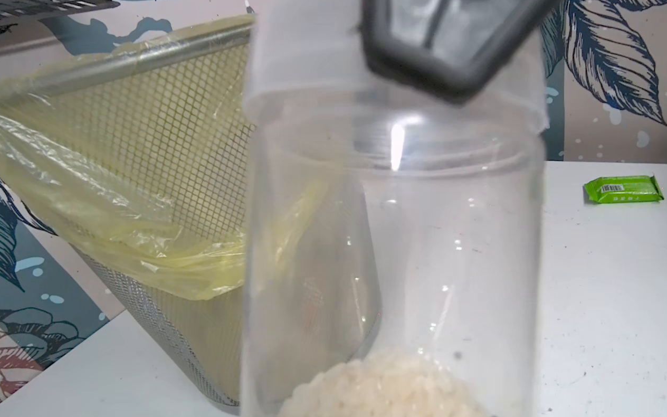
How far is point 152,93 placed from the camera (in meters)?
0.190

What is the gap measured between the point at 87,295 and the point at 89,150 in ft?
1.502

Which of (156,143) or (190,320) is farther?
(190,320)

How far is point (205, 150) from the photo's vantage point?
20.9 centimetres

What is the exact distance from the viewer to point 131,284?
0.258 meters

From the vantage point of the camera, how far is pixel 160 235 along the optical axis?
219 millimetres

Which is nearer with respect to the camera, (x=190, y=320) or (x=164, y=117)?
(x=164, y=117)

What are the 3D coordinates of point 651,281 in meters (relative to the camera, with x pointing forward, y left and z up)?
(0.310, -0.317, -0.068)

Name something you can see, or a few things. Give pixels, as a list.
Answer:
- narrow jar (394, 250)

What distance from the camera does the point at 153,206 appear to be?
0.214 m

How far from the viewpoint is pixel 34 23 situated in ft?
1.699

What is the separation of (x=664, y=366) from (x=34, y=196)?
43.4 cm

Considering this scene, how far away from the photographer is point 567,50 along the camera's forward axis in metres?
0.510

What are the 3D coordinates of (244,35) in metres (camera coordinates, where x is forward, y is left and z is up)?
(0.197, 0.044, 0.082)

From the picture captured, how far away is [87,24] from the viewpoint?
55.8 cm

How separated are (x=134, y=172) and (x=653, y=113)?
65.4 centimetres

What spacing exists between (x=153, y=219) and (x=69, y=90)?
6.7 cm

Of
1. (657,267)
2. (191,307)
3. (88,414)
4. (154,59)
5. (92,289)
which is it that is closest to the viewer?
(154,59)
